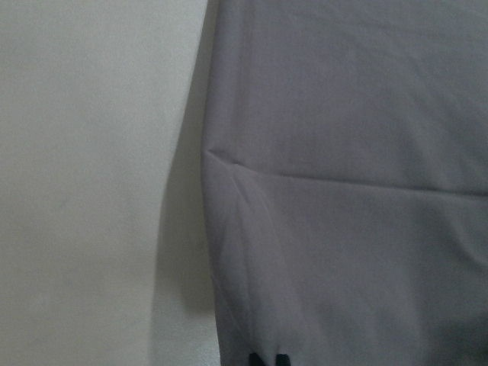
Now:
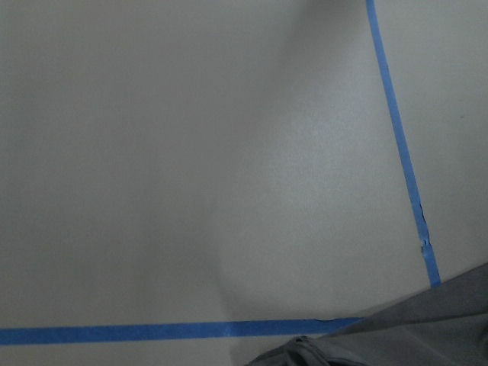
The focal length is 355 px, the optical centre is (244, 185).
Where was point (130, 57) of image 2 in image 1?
out of view
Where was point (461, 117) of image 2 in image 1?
out of view
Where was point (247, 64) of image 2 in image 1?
out of view
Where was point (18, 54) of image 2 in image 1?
out of view
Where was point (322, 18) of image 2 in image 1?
out of view
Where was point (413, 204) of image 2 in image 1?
out of view
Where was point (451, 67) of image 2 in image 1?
out of view
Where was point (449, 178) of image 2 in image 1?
out of view
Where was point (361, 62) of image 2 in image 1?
out of view
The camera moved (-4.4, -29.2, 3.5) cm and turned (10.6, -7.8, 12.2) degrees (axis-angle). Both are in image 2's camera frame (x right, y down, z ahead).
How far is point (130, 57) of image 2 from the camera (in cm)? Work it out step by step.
Match in image 1: out of view, so can't triangulate
Depth ≈ 31.5 cm
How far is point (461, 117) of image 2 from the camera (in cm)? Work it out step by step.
Match in image 1: out of view, so can't triangulate
Depth ≈ 35.2 cm
